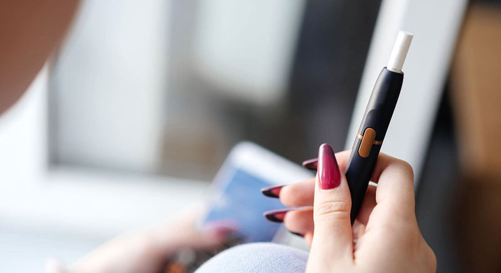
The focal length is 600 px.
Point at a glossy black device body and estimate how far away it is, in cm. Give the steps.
Position in the image: (380, 125)
Edges: (351, 222), (391, 71)
Size in pixels = √((391 - 351)² + (222 - 71)²) = 156 px
Physical size ≈ 7.3 cm
Depth = focal length × physical size / size in pixels = 600 × 7.3 / 156 = 28.1 cm
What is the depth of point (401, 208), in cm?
27.8
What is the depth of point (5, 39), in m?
0.28
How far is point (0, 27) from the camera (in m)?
0.27
